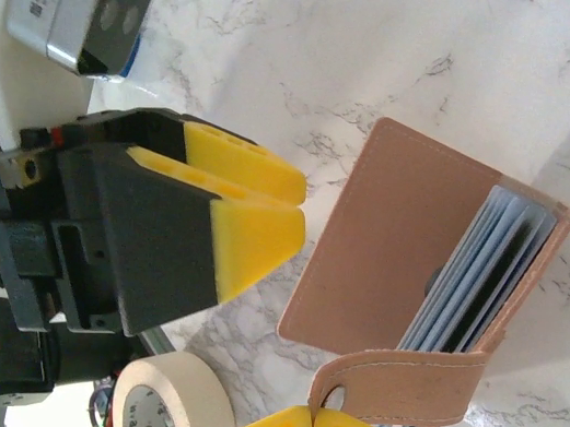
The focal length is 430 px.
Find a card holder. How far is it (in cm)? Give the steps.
Pixel: (413, 196)
Endpoints: (316, 246), (503, 337)
Size in pixels = √((503 - 316)² + (337 - 246)²) = 208 px
True size ≈ 7.6 cm
Depth = focal length × true size / size in pixels = 430 × 7.6 / 208 = 15.7 cm
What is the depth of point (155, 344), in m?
0.40
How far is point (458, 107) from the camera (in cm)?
19.9
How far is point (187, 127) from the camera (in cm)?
18.9
